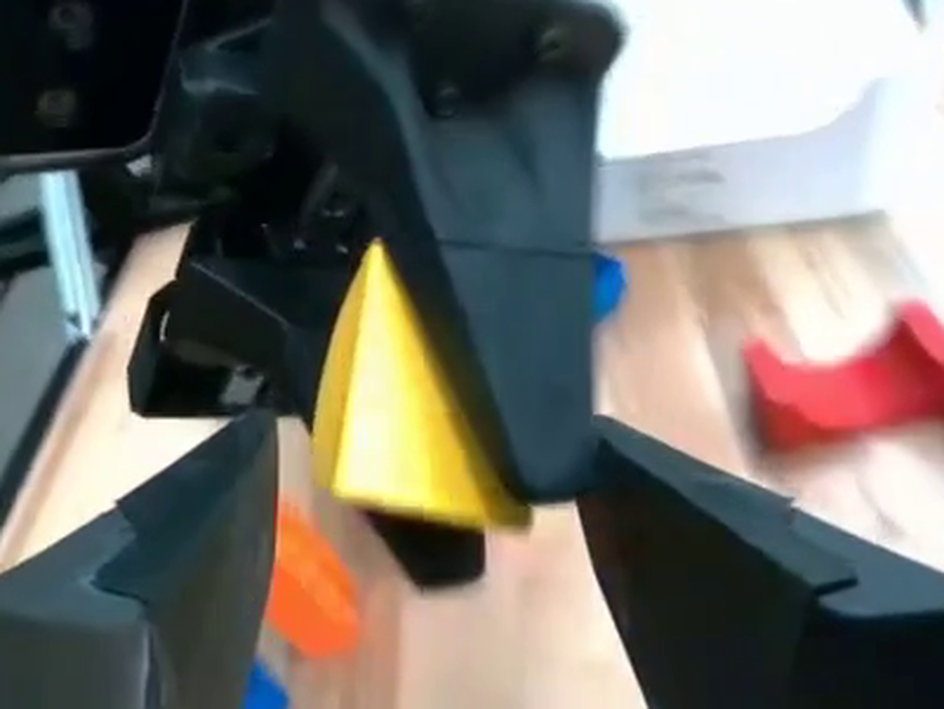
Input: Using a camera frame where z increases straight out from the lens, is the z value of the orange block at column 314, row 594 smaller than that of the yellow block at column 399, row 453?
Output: no
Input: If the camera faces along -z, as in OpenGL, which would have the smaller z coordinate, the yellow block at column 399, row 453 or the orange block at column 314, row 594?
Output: the orange block
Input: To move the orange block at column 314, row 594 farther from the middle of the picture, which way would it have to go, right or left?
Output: left
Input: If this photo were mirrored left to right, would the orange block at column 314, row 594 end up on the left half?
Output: no
